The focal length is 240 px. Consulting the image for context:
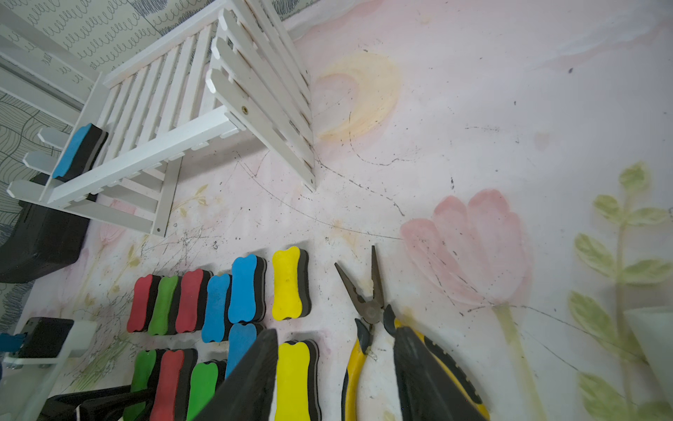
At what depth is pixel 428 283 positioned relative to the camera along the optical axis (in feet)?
0.73

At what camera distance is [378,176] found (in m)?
0.28

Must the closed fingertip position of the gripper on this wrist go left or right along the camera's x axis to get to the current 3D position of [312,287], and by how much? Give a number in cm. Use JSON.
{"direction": "left", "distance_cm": 2.3}

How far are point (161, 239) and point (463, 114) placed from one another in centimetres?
48.3

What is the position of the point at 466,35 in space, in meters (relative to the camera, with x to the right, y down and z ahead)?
(0.173, -0.205, 0.304)

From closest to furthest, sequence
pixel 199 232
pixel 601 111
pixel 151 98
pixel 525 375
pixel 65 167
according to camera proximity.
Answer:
pixel 525 375 < pixel 601 111 < pixel 65 167 < pixel 151 98 < pixel 199 232

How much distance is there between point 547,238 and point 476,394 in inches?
5.16

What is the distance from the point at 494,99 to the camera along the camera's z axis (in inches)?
10.21

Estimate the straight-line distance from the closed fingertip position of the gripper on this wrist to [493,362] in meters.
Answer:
0.17

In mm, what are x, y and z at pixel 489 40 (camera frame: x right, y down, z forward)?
(192, -188, 288)

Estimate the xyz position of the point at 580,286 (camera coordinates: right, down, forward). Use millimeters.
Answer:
(191, 58, 180)

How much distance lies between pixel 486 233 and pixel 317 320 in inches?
7.28

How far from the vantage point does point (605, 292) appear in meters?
0.17

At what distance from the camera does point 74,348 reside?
232 millimetres

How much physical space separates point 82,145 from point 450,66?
18.07 inches

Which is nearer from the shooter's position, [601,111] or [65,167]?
[601,111]

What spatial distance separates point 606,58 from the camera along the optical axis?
0.23 metres

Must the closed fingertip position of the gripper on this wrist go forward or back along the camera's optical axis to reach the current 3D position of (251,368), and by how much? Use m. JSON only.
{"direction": "back", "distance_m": 0.023}

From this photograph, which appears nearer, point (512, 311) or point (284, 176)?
point (512, 311)

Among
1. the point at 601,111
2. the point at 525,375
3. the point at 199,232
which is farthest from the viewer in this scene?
the point at 199,232

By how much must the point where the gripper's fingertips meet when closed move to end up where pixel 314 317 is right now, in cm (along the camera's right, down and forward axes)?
(-2.1, 6.1, 15.8)

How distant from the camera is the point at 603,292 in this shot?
6.88 inches

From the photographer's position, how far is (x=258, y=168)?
37.0cm

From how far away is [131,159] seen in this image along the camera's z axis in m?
0.23

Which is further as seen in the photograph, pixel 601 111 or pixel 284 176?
pixel 284 176

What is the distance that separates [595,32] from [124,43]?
84.3 cm

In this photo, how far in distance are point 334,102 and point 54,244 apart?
0.59 m
